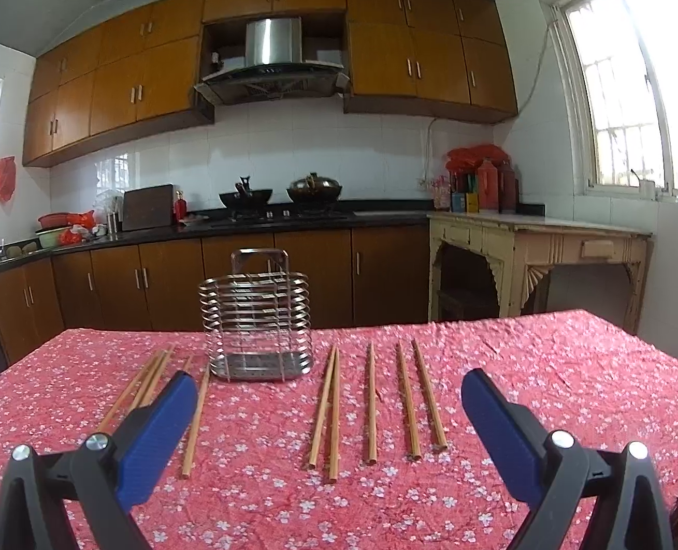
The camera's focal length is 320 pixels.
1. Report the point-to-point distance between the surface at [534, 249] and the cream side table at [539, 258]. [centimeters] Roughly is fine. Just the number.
4
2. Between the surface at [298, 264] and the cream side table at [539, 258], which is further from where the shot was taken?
surface at [298, 264]
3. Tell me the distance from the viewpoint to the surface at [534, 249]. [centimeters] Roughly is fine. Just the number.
80
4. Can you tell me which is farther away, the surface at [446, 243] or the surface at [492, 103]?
surface at [492, 103]
